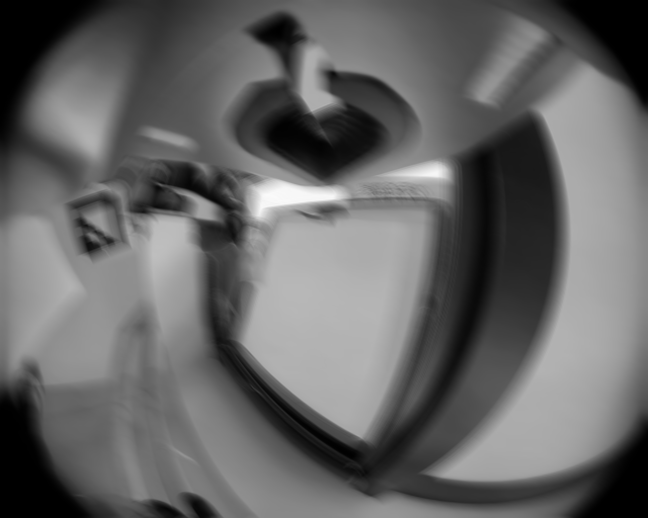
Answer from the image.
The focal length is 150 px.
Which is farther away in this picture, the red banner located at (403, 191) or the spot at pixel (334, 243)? red banner located at (403, 191)
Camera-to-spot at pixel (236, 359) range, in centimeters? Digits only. 57.2
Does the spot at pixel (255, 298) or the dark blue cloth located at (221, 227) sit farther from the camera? spot at pixel (255, 298)
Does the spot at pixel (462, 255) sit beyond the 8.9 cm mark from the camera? Yes.
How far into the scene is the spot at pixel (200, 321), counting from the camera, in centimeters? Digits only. 62.0
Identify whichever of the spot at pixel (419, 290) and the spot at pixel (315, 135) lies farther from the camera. spot at pixel (419, 290)
